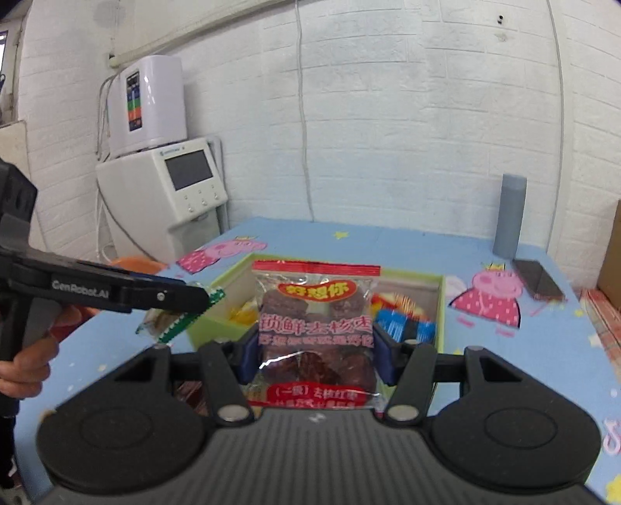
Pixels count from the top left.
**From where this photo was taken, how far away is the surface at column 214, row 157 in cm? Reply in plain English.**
The surface at column 214, row 157 lies at roughly 85 cm from the camera.

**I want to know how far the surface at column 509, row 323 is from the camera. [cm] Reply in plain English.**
The camera is separated from the surface at column 509, row 323 by 37 cm.

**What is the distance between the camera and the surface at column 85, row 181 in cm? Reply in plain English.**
Along the camera's viewing axis, the surface at column 85, row 181 is 82 cm out.

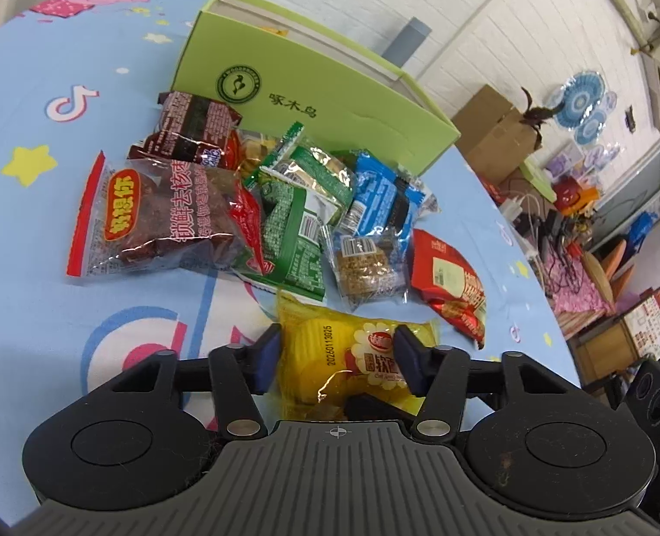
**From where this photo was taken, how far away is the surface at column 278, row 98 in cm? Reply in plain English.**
The surface at column 278, row 98 lies at roughly 24 cm from the camera.

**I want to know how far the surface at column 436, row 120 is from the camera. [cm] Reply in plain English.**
The camera is separated from the surface at column 436, row 120 by 29 cm.

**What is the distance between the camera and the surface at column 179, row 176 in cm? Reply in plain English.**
Along the camera's viewing axis, the surface at column 179, row 176 is 16 cm out.

